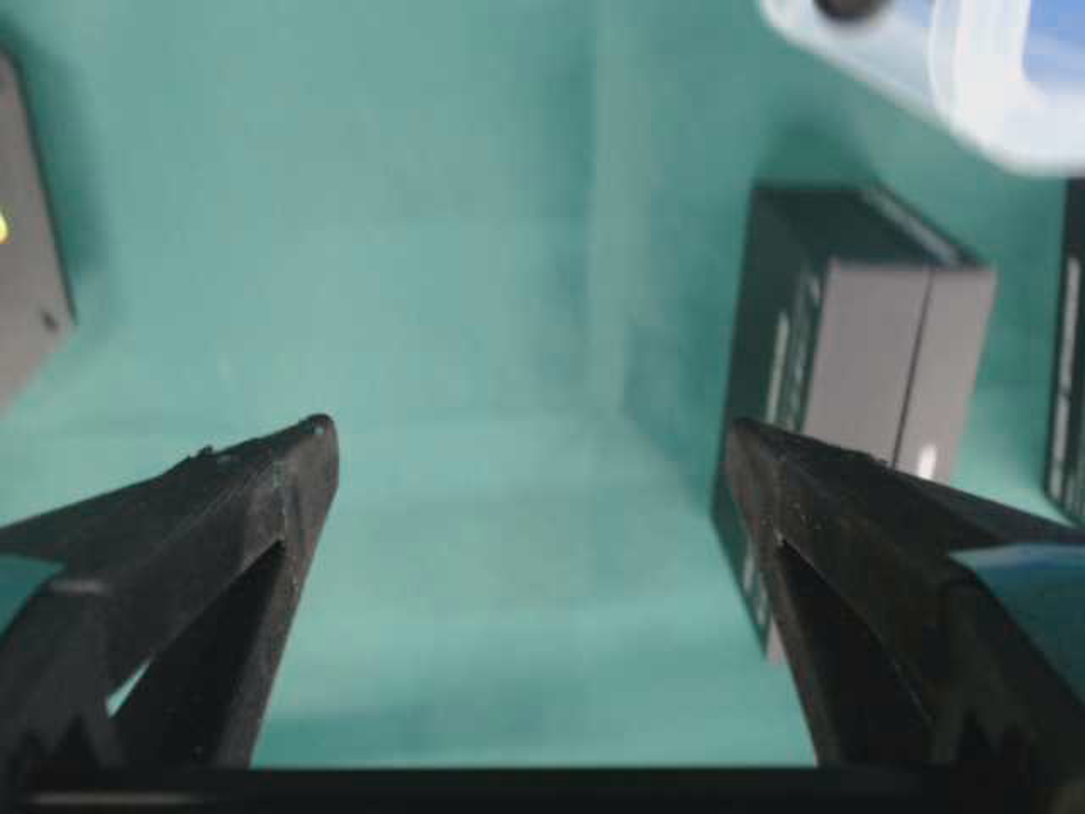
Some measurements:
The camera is 377 mm above the work surface.
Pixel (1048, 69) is 157 mm above the work surface.
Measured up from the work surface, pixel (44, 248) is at 18 mm.
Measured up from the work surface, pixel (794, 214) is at 32 mm.
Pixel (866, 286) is 86 mm above the work surface.
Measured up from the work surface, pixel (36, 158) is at 16 mm.
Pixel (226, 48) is 0 mm above the work surface.
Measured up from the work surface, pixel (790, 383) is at 69 mm.
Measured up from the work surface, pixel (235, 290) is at 0 mm.
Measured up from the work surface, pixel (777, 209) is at 27 mm.
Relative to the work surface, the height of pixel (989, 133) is 161 mm.
